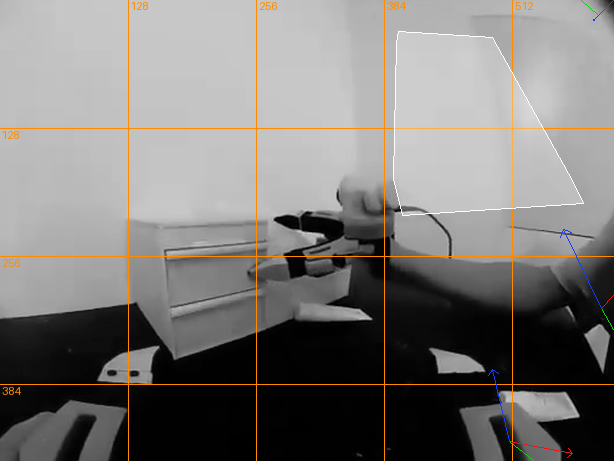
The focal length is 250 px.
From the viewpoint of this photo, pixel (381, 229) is thirty centimetres away.
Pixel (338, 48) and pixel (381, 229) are eighty-six centimetres apart.
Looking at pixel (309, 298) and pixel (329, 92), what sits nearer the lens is pixel (309, 298).
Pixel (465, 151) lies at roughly sixty-five centimetres from the camera.
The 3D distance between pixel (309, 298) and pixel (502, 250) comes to sixty-three centimetres.
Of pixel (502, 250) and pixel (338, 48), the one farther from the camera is pixel (338, 48).
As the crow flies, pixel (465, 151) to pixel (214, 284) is seventy-eight centimetres.
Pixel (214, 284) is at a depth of twenty-six centimetres.
